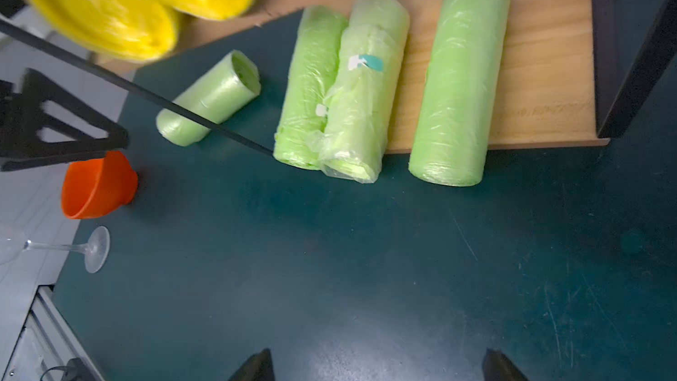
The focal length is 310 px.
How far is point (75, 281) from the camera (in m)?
0.51
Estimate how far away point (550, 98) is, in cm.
21.9
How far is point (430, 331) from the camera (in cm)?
23.3
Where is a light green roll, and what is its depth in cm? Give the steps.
Position in the image: (360, 95)
Opposite edges: (335, 81), (395, 92)
Size in pixels = √((395 − 335)² + (92 − 81)²) = 61 px
Physical size ≈ 4.9 cm
Distance from the camera = focal length × physical size ÷ size in pixels = 310 × 4.9 ÷ 61 = 24.9 cm
